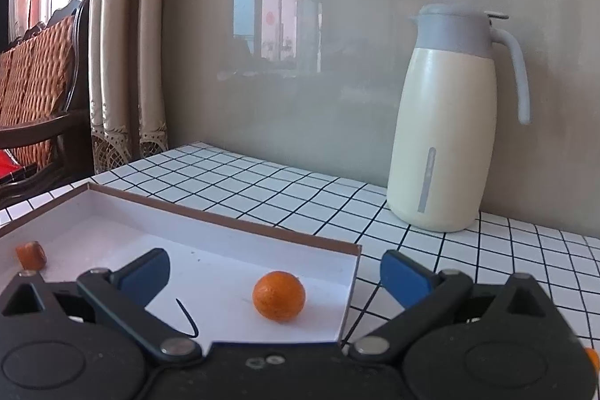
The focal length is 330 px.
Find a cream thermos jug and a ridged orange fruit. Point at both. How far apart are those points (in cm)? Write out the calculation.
Cream thermos jug: pixel (446, 121), depth ~ 33.5 cm
Ridged orange fruit: pixel (279, 296), depth ~ 23.0 cm
Gap in the image plane ~ 24.0 cm
Depth gap = 33.5 - 23.0 = 10.5 cm
Total distance = sqrt(gap in the image plane**2 + depth gap**2) = sqrt(24.0**2 + 10.5**2) = 26.2 cm
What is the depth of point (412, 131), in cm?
36.8
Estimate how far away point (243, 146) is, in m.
0.665
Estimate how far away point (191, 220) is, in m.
0.324
